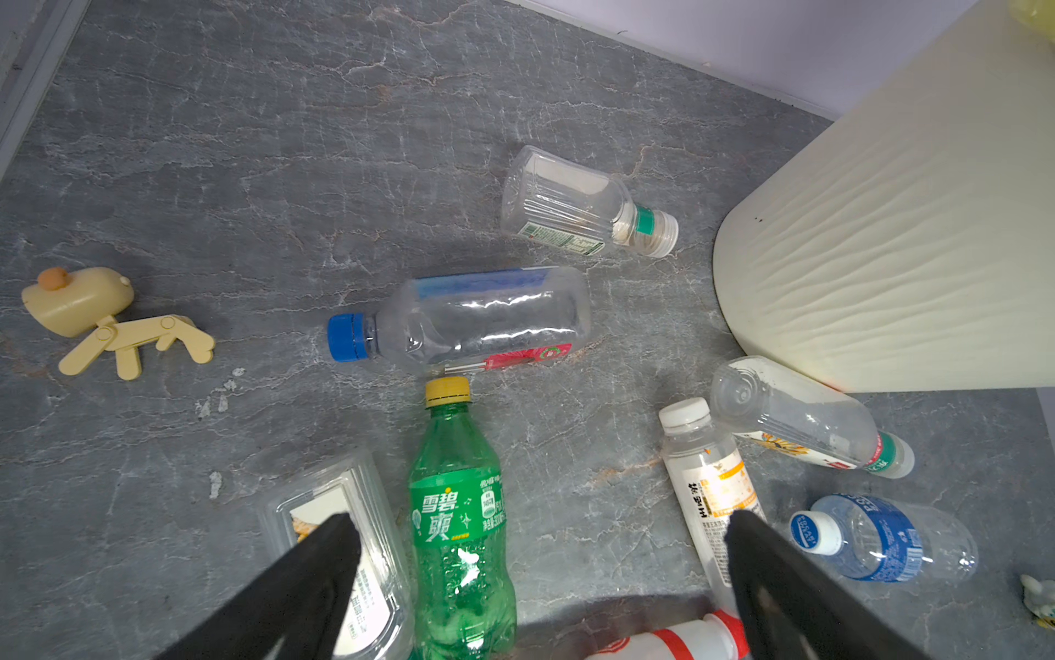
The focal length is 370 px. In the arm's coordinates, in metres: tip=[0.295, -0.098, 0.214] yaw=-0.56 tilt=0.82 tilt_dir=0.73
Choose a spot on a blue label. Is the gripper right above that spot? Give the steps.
Blue label: pixel (899, 537)
Spot straight below the gripper: (461, 489)
Error right in the picture ~ 0.361 m
Error up in the picture ~ -0.044 m
Picture right, in the arm's axes = (cos(yaw), sin(yaw)) = (cos(-0.56), sin(-0.56)) = (0.847, -0.531)
Picture up, in the arm's axes = (-sin(yaw), cos(yaw)) = (0.531, 0.847)
Move = error right * picture right + error up * picture up = 0.361 * (0.847, -0.531) + (-0.044) * (0.531, 0.847) = (0.282, -0.229) m
Target = tip + move = (0.295, -0.098) + (0.282, -0.229) = (0.577, -0.327) m
Distance to move = sqrt(0.282**2 + (-0.229)**2) = 0.363 m
Lined up (within 0.02 m)? 0.363 >= 0.02, so no
